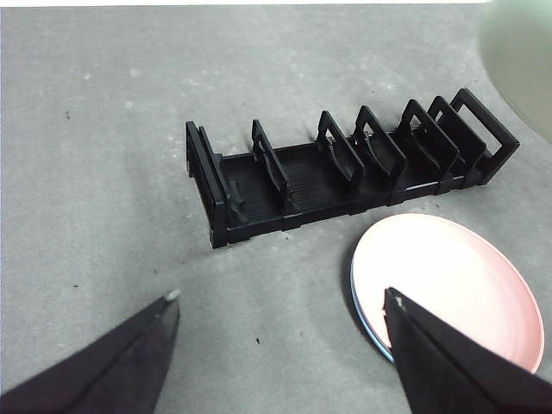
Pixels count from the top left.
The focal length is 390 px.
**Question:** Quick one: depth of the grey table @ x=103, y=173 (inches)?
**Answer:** about 18.1 inches

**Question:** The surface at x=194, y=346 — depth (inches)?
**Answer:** about 14.2 inches

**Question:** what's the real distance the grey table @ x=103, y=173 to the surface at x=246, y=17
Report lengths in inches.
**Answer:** about 17.3 inches

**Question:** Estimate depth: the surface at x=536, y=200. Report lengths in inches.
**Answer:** about 21.9 inches

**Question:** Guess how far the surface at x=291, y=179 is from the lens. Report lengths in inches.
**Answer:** about 19.4 inches

